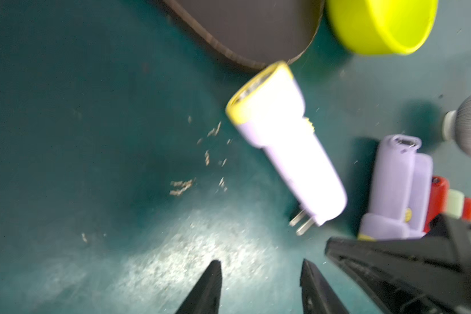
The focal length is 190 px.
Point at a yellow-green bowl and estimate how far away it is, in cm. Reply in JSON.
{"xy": [377, 26], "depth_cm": 14.0}
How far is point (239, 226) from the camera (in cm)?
15.0
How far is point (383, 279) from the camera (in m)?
0.139
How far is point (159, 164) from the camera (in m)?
0.119
